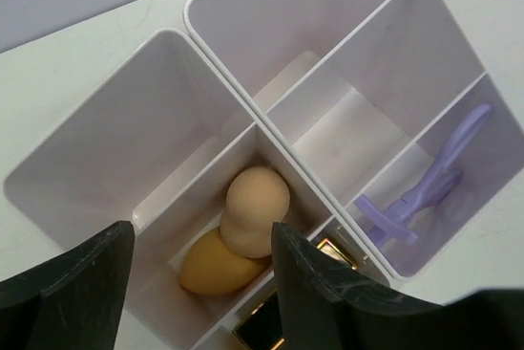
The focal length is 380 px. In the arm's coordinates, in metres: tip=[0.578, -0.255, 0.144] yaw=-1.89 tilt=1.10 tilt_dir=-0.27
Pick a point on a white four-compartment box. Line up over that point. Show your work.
White four-compartment box: pixel (320, 62)
Going straight down, the gripper lands at: (217, 243)
Offset right in the image ≈ 0.049 m
Offset up in the image ≈ 0.068 m
Image right, in the arm's axes = (cos(yaw), sin(yaw)) = (cos(-1.89), sin(-1.89)) = (-0.314, -0.949)
Image up, in the arm's axes = (-sin(yaw), cos(yaw)) = (0.949, -0.314)
Move = offset right × image right + offset up × image up = 0.049 × (-0.314, -0.949) + 0.068 × (0.949, -0.314) = (0.049, -0.068) m
Goal = tip + move = (0.578, -0.255) + (0.049, -0.068) = (0.627, -0.323) m
Distance to move = √(0.049² + (-0.068)²) = 0.084 m
Lined up to begin with (within 0.02 m)? 0.084 ≥ 0.02, so no
